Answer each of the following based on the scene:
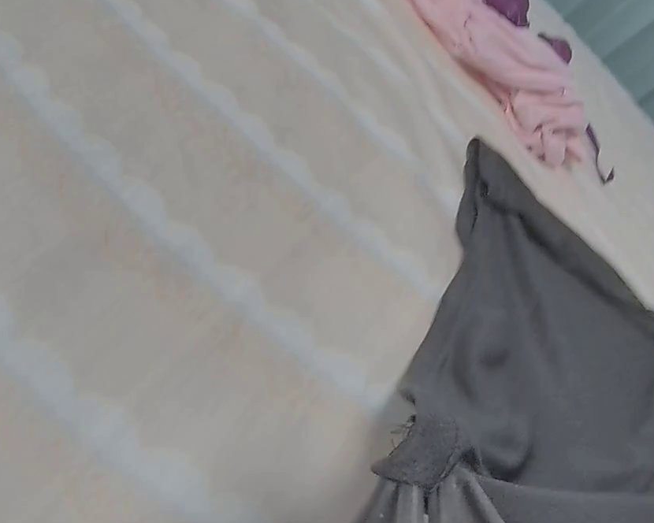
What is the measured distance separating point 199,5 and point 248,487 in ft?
0.913

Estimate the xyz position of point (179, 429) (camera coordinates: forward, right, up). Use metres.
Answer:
(0.143, -0.055, -0.060)

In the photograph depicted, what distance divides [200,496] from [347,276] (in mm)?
119

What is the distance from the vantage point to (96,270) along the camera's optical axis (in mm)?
155

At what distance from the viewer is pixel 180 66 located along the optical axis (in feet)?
0.718

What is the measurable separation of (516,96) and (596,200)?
16.5 centimetres

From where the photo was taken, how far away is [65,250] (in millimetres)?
152

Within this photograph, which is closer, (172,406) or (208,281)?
(172,406)

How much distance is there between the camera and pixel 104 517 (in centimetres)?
11.9

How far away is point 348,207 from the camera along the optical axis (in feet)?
0.749

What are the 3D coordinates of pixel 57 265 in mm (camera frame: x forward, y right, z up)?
(148, -104, -2)

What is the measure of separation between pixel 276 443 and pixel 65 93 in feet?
0.609

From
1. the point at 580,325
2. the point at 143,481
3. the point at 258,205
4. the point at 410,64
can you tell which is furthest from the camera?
the point at 410,64

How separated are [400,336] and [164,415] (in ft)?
0.378

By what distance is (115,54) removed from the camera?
0.662 ft

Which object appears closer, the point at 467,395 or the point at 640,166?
the point at 467,395

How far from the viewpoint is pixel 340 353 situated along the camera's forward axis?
18.5cm

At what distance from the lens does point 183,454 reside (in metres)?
0.139

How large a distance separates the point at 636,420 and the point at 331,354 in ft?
0.838

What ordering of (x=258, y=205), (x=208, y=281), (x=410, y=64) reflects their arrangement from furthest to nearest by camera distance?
(x=410, y=64) → (x=258, y=205) → (x=208, y=281)

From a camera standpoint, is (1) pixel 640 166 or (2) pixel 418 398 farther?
(1) pixel 640 166

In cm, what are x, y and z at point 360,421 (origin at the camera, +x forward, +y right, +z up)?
(17.3, 1.3, -7.0)

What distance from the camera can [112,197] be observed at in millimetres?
171
